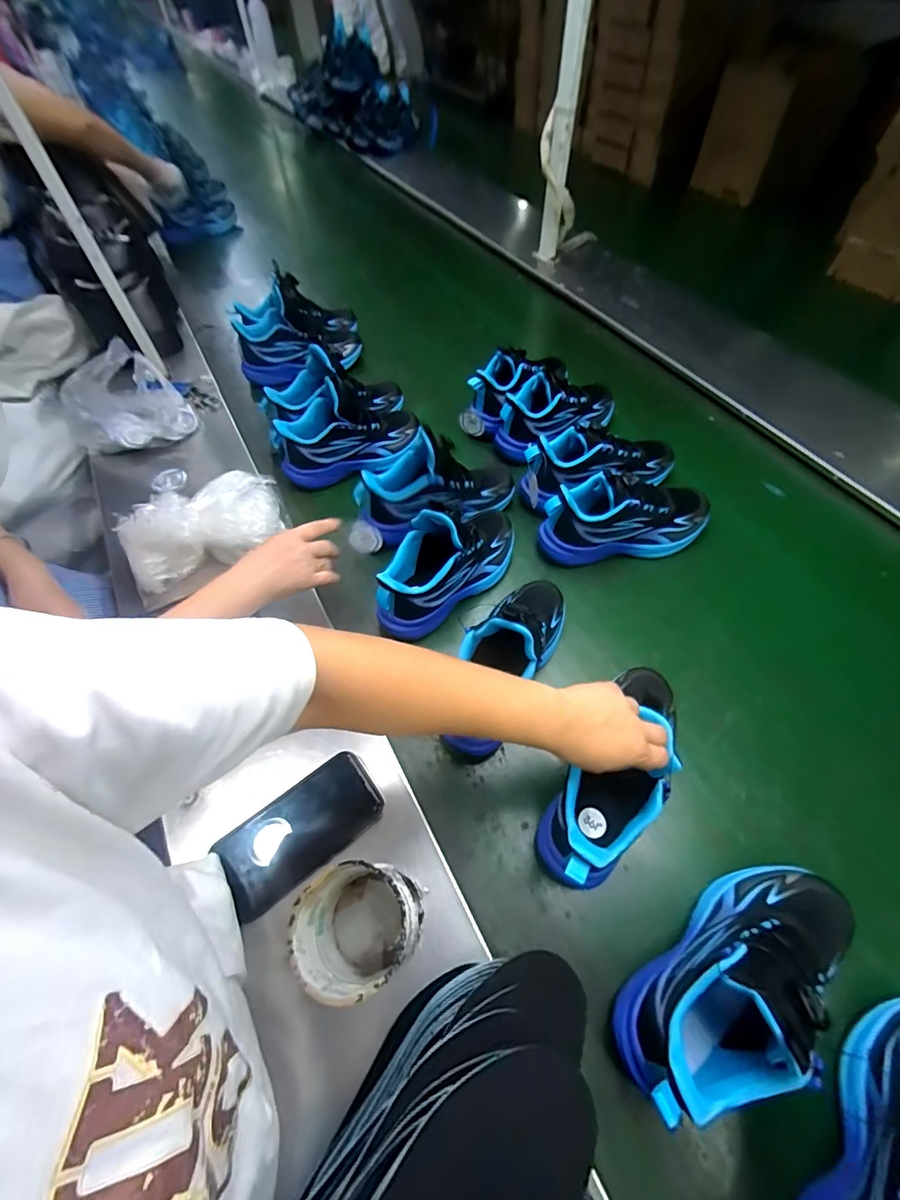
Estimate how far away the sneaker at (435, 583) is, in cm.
58.7
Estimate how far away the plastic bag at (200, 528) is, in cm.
62.4
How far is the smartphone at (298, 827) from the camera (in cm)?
45.2
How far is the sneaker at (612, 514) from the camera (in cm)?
64.0
